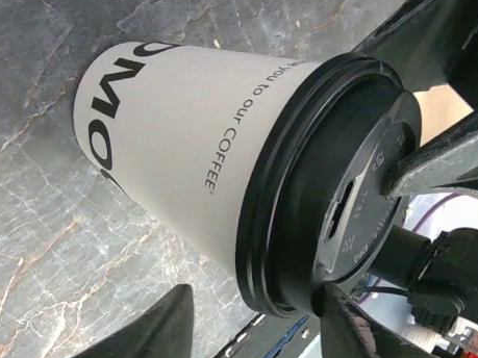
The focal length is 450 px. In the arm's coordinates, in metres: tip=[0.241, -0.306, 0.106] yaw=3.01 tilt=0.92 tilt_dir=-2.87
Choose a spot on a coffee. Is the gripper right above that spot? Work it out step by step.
Coffee: at (197, 142)
Where the gripper would land: (253, 292)
Gap right in the picture ≈ 0.001 m
Gap up in the picture ≈ 0.047 m
Picture right, in the arm's axes = (cos(yaw), sin(yaw)) = (cos(3.01), sin(3.01)) = (-0.991, 0.131)
Picture up, in the arm's axes = (-sin(yaw), cos(yaw)) = (-0.131, -0.991)
Move = gap right × picture right + gap up × picture up = 0.001 × (-0.991, 0.131) + 0.047 × (-0.131, -0.991) = (-0.007, -0.046) m
New position = tip + move = (0.241, -0.306) + (-0.007, -0.046) = (0.234, -0.352) m
Distance to move = √((-0.007)² + (-0.046)²) = 0.047 m
Lined up (within 0.02 m)? 0.047 ≥ 0.02, so no
